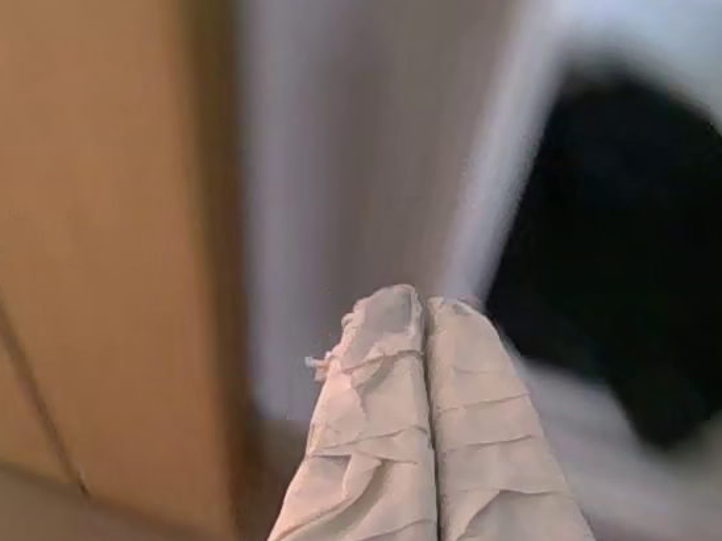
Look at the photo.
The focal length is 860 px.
- Need to know the nearer one: the surface at [52, 321] or the surface at [199, 12]. Tell me briefly.
- The surface at [199, 12], I think.
- Compared to the surface at [142, 92], how much farther from the lens is the surface at [67, 462]? Tell me briefly.
- Around 0.362 m deeper.
- For this image, determine the depth of the surface at [198, 174]. Answer in a sentence.
- It's roughly 0.387 m from the lens.
- For the surface at [161, 91] and the surface at [608, 334], whose distance to the camera is larger? Answer in a sentence.
- The surface at [608, 334] is the farther one.
